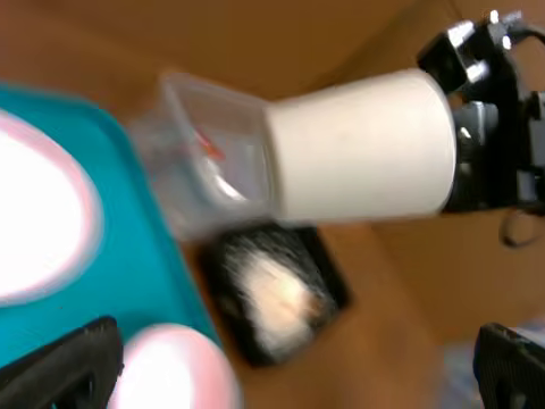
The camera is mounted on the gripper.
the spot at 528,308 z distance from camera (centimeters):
74.8
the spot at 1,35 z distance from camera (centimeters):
44.6
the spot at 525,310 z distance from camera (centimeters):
75.2
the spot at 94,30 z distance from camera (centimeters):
57.1
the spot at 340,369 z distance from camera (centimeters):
55.3
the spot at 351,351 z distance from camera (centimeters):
59.9
